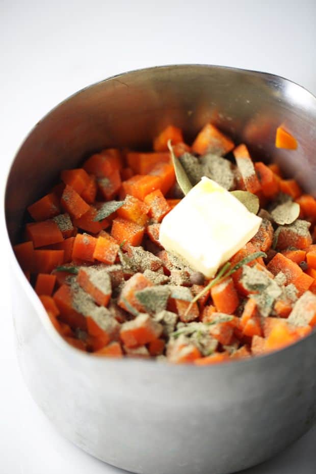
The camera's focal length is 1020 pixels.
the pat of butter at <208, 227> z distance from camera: 400 mm.
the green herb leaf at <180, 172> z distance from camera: 440 mm.
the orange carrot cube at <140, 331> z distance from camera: 371 mm.
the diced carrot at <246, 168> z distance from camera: 444 mm.
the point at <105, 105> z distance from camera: 443 mm.
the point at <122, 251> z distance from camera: 417 mm.
